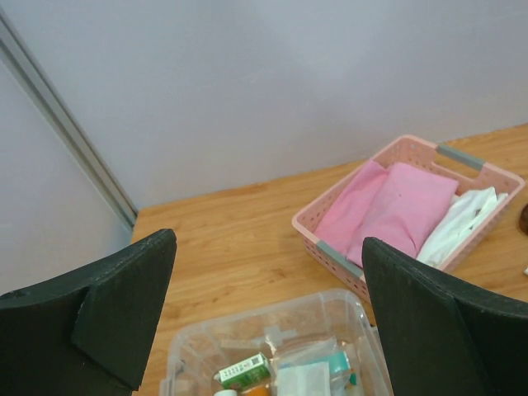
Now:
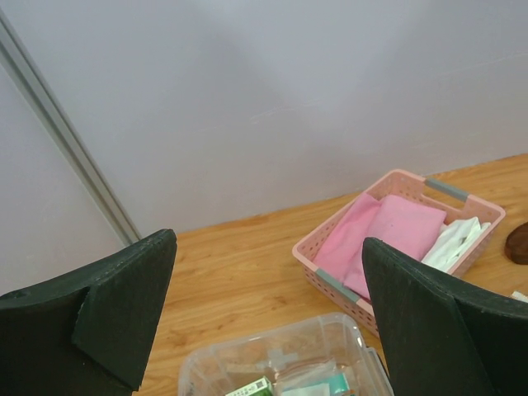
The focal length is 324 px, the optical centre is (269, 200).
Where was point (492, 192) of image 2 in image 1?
[508, 161]
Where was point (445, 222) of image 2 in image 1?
[456, 192]
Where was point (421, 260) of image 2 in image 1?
[431, 233]
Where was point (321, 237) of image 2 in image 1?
[323, 207]
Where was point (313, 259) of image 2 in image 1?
[314, 230]
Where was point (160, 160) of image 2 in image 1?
[150, 122]
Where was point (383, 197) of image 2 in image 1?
[390, 165]
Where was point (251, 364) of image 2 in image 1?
[246, 340]
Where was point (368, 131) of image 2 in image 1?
[377, 92]
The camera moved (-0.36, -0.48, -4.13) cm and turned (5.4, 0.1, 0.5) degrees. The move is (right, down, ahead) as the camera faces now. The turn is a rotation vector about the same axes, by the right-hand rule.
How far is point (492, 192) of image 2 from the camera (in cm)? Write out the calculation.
Same point in image 1: (508, 161)
Lens distortion: small
Without the rotation = (508, 161) rotated by (-5.4, -0.1, -0.5) degrees = (505, 190)
Parallax in x = 505 - 492 = 13 px
Pixels from centre = 505 - 269 = 236 px
Depth = (focal length * move right - pixels from centre * move ahead) / parallax = (324 * (-0.36) - 236 * (-4.13)) / 13 = (-116.64 - (-974.68)) / 13 = 858.04 / 13 = 66.0 cm
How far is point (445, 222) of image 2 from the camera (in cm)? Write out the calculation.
Same point in image 1: (456, 192)
Lens distortion: small
Without the rotation = (456, 192) rotated by (-5.4, -0.1, -0.5) degrees = (456, 221)
Parallax in x = 456 - 445 = 11 px
Pixels from centre = 456 - 269 = 187 px
Depth = (focal length * move right - pixels from centre * move ahead) / parallax = (324 * (-0.36) - 187 * (-4.13)) / 11 = (-116.64 - (-772.31)) / 11 = 655.67 / 11 = 59.6 cm
